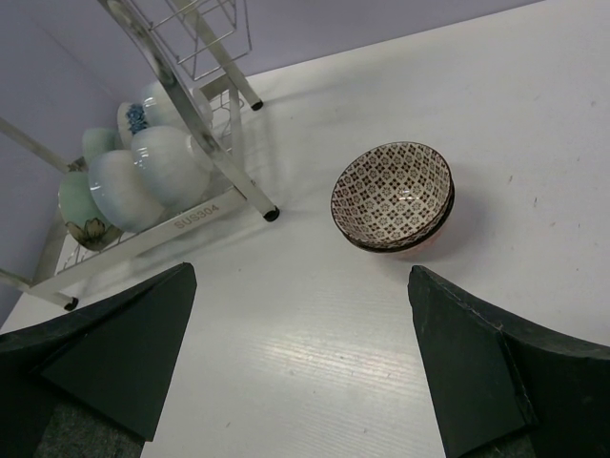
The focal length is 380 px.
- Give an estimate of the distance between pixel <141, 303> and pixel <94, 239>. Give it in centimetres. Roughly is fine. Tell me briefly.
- The straight-line distance between pixel <141, 303> and pixel <94, 239> is 49 centimetres.
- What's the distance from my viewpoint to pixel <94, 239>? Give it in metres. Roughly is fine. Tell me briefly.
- Measured from the camera, pixel <94, 239> is 0.52 metres away.
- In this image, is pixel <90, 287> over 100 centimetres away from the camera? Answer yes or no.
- No
